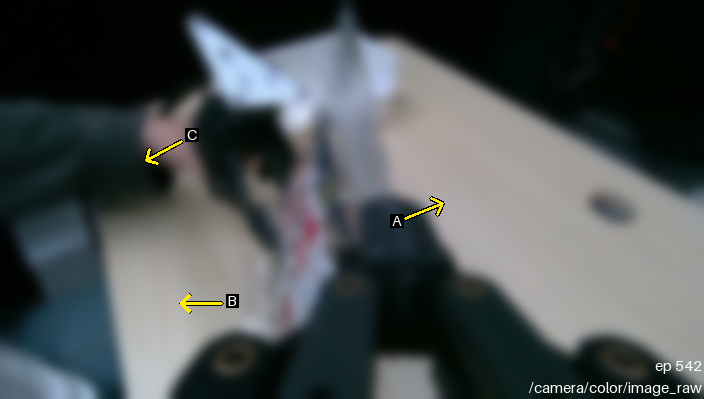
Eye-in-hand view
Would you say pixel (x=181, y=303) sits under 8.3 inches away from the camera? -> No
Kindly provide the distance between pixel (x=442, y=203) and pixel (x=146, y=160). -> About 13.1 inches
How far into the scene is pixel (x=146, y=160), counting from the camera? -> About 15.3 inches
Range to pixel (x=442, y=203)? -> About 16.7 inches
